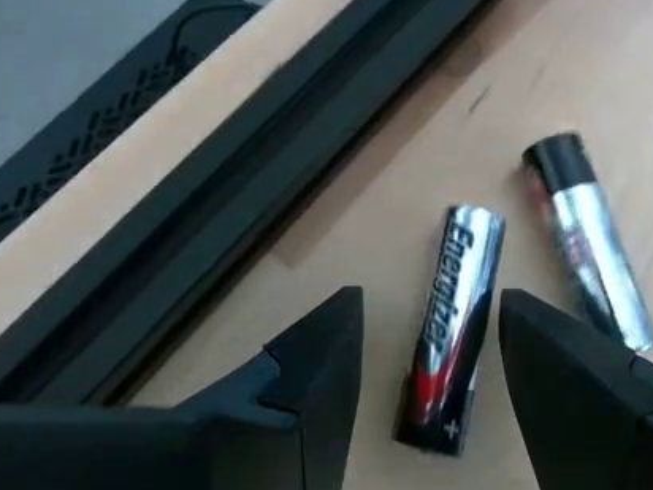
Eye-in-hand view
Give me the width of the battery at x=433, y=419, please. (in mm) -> 13
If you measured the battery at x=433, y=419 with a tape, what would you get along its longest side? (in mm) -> 49
